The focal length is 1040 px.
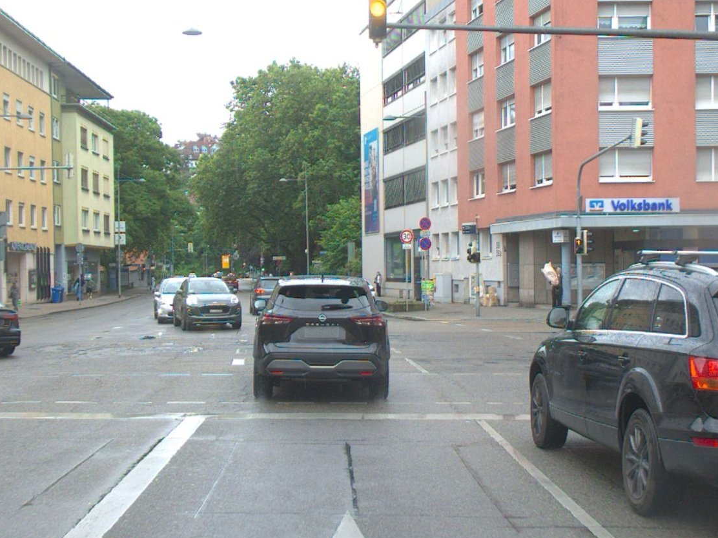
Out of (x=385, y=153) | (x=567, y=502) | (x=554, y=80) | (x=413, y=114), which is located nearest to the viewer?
(x=567, y=502)

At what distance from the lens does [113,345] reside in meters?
25.5

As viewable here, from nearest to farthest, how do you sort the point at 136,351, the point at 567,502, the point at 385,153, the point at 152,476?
the point at 567,502
the point at 152,476
the point at 136,351
the point at 385,153

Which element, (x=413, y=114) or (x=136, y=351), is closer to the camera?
(x=136, y=351)

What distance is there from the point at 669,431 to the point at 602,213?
117ft

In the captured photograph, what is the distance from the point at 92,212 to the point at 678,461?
74.6m

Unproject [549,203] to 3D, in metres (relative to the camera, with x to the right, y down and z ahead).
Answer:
(7.69, -2.54, 42.39)

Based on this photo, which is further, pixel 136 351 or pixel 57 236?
pixel 57 236

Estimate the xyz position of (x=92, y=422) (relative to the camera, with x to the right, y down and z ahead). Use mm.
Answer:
(-2970, 1628, 11540)

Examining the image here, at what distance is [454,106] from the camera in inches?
2159

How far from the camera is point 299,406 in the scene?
13335mm

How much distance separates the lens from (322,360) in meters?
12.9

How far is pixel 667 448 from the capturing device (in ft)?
22.5

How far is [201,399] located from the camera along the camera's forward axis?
1396cm

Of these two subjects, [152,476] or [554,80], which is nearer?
[152,476]

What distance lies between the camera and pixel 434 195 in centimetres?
5907

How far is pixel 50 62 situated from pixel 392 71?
22.8 meters

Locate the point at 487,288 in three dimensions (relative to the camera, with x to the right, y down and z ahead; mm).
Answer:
(6222, 900, 50740)

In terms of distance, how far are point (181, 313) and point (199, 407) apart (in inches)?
789

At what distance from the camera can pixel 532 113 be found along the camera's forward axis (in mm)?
44203

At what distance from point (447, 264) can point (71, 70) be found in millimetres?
32296

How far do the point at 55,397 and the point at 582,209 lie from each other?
30.9m

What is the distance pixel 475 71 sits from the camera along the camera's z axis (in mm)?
51812
